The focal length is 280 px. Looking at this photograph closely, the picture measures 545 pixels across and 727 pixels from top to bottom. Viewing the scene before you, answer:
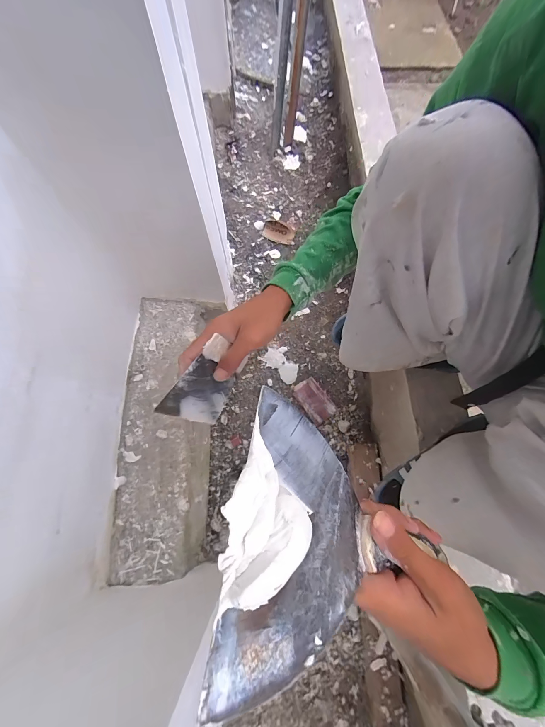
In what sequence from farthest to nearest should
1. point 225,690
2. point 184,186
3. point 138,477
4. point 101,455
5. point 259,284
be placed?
point 259,284 → point 138,477 → point 101,455 → point 184,186 → point 225,690

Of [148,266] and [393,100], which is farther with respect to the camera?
[393,100]

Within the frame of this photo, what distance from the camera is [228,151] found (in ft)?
3.316

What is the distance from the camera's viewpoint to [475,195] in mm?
186

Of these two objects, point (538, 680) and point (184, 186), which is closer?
point (538, 680)

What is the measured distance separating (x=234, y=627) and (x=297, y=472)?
0.261ft

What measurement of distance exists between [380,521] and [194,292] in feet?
1.855

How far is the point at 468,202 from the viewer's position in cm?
18.8

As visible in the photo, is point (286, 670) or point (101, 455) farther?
point (101, 455)

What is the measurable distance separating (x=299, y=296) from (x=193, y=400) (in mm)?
178

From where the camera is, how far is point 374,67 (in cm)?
91.7

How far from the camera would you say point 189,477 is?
56.8cm

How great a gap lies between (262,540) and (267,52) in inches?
61.81

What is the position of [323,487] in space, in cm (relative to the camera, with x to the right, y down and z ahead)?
(3.4, 8.3, 18.9)

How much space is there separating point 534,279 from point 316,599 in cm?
28.9

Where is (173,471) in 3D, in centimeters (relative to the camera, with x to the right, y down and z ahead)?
(-19.8, 21.5, 56.4)

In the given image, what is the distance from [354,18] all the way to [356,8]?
0.071 metres

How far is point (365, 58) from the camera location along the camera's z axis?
940 mm

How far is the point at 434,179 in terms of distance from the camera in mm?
188

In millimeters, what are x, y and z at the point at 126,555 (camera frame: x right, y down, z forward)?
(-264, 347, 513)

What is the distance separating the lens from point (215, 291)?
640 millimetres

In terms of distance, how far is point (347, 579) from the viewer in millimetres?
174

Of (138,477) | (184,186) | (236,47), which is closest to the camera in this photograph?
(184,186)
